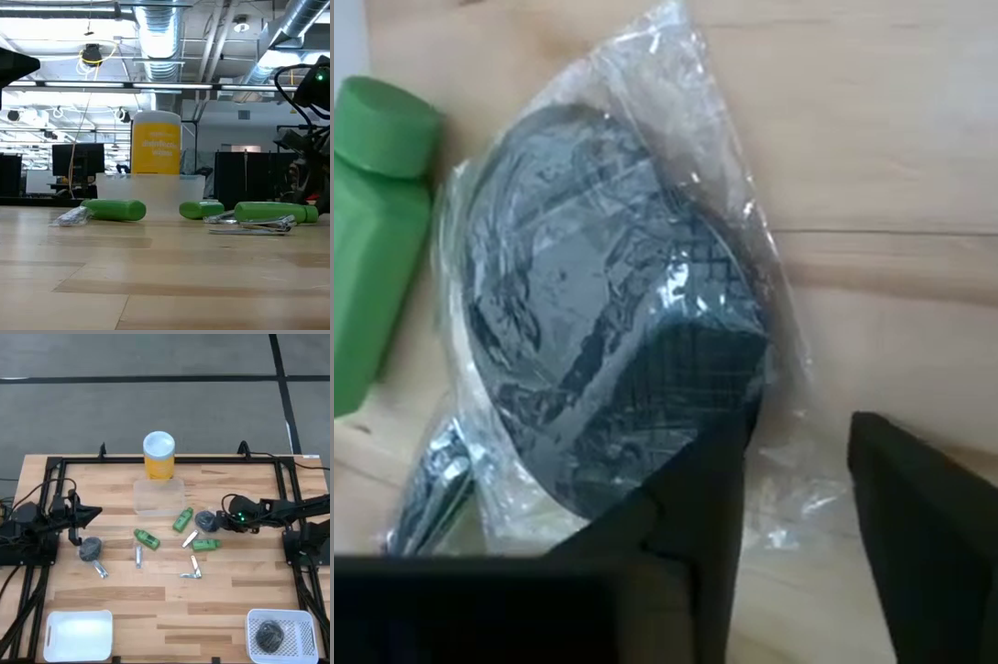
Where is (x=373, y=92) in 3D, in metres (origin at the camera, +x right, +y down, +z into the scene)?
(-0.071, -0.059, 0.157)

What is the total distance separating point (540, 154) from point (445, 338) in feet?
0.218

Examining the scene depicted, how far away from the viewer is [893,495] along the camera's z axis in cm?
7.9

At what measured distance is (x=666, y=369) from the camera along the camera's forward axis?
11.1 cm

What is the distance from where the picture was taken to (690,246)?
0.348ft

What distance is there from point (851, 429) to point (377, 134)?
5.20 inches

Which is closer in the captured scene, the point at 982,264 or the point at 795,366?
the point at 982,264

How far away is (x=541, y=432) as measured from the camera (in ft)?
0.425

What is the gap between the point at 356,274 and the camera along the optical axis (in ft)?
0.553

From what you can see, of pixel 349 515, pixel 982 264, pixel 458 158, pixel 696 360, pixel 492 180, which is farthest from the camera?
pixel 349 515

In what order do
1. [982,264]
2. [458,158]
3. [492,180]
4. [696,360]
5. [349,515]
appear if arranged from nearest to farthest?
[982,264]
[696,360]
[492,180]
[458,158]
[349,515]

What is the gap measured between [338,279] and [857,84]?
0.139 metres

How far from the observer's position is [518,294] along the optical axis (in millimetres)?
129

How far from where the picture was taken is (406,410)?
19.4 cm

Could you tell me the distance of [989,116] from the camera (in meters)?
0.084

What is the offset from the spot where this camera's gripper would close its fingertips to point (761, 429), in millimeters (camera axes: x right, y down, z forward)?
(-6, 0, 9)

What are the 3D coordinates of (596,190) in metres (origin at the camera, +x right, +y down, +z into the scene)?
(-0.013, -0.027, 0.116)

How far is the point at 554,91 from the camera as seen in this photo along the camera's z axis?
5.23 inches

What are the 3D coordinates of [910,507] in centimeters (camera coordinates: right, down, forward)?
(3.1, 2.3, 7.3)

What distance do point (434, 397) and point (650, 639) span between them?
0.154 m

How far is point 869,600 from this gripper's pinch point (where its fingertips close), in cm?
3.3

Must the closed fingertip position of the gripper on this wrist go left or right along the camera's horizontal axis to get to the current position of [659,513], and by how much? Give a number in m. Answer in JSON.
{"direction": "left", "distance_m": 0.025}

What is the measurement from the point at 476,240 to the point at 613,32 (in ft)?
0.172

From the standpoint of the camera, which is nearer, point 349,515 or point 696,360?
point 696,360

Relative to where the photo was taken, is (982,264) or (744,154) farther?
(744,154)

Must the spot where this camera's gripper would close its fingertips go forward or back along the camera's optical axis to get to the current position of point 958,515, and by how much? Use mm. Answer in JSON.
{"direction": "back", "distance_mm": 43}
